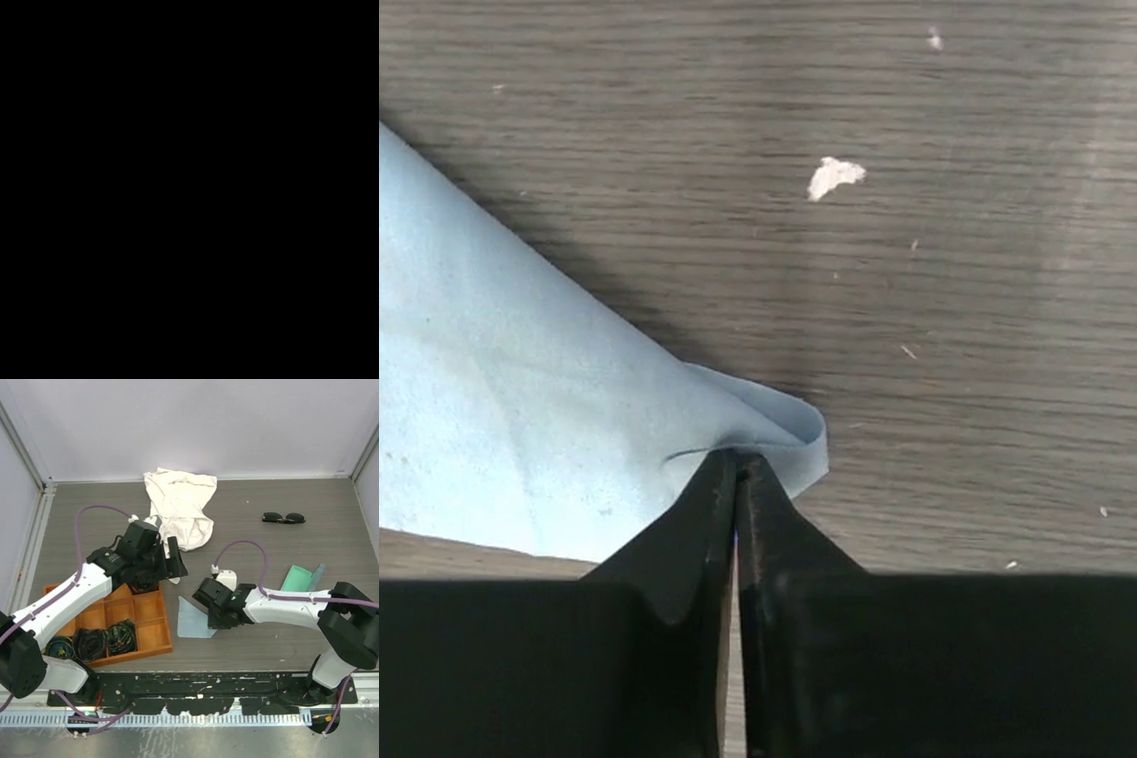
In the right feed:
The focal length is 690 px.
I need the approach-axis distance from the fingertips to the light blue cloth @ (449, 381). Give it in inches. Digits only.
0.7
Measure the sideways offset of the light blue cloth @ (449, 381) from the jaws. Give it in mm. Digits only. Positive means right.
-63
